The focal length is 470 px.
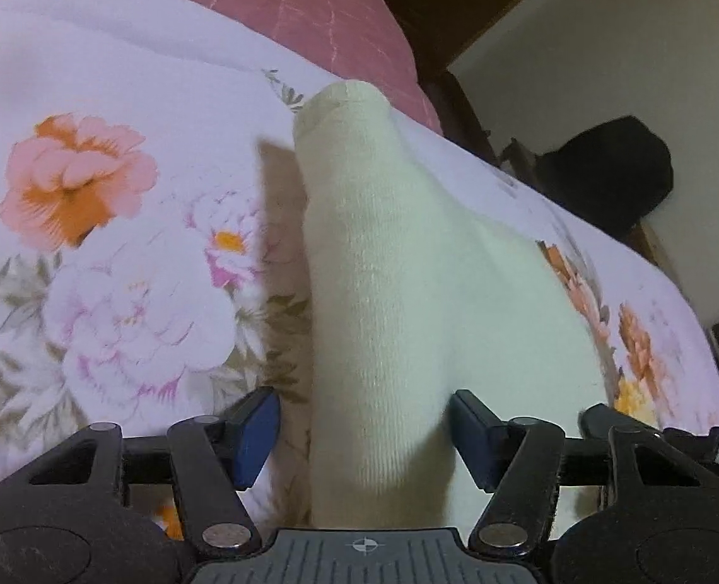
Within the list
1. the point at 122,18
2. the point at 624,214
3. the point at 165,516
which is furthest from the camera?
the point at 624,214

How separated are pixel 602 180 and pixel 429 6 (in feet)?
5.20

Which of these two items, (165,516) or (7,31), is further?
(7,31)

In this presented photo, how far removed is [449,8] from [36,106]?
10.217ft

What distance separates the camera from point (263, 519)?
11.5 cm

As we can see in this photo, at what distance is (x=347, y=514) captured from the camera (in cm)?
11.8

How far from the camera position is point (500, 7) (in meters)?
2.64

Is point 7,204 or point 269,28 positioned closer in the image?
point 7,204

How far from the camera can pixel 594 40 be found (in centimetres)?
228.3

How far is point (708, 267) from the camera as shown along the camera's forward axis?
1.70m

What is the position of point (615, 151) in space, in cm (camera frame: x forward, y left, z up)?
(194.7, -121.9, 67.2)

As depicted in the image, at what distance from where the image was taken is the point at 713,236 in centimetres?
169.1

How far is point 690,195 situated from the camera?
1.80m

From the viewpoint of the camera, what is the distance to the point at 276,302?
0.522ft

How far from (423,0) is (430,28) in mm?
235

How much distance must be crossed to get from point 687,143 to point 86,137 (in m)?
2.48

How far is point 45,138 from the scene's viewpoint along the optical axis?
0.13 metres

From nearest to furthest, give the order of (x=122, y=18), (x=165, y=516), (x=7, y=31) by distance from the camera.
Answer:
1. (x=165, y=516)
2. (x=7, y=31)
3. (x=122, y=18)

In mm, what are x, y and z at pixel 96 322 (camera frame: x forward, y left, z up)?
(119, 74, -9)

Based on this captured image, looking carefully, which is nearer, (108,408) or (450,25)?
(108,408)

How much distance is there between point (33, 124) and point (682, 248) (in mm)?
2338

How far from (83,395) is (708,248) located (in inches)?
91.21

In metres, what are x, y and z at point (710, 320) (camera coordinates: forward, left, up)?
(1.667, -1.553, -0.129)
